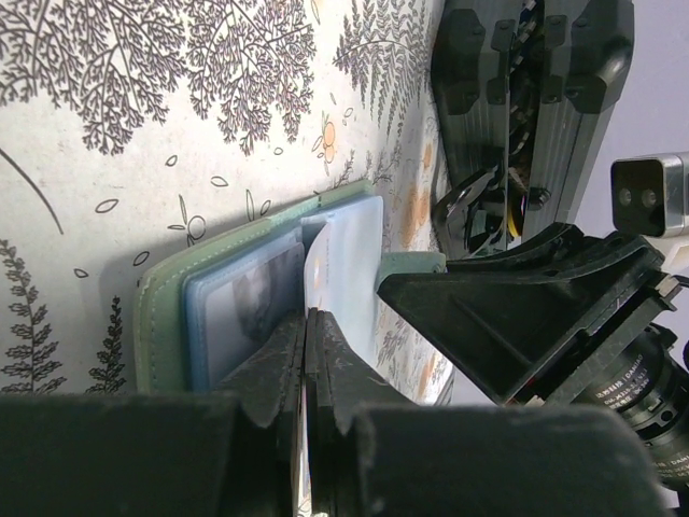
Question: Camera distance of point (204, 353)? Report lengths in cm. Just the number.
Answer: 10.9

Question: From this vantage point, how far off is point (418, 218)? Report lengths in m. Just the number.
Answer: 0.353

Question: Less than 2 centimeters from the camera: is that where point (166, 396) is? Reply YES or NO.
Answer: NO

